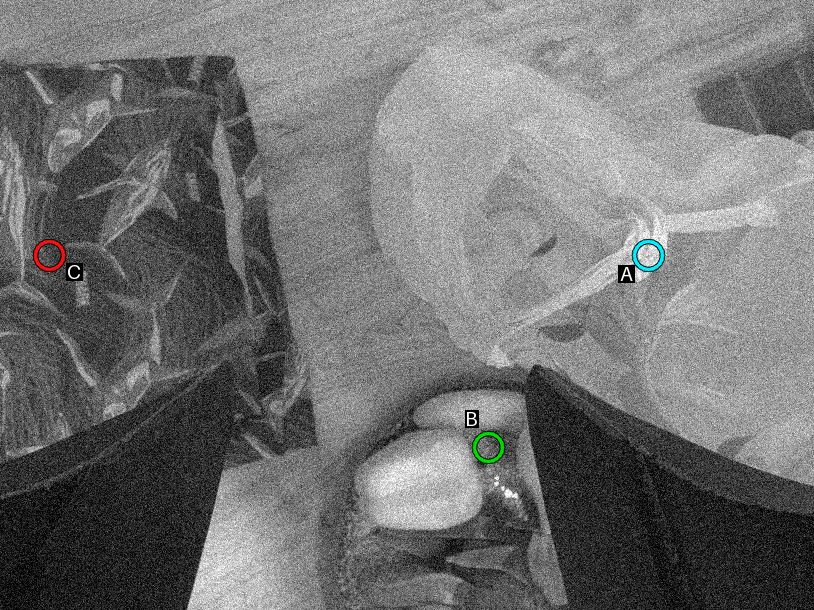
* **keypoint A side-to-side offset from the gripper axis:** 0.141 m to the right
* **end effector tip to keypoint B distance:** 0.334 m
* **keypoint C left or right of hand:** left
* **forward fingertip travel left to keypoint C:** 0.186 m
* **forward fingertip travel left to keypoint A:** 0.129 m
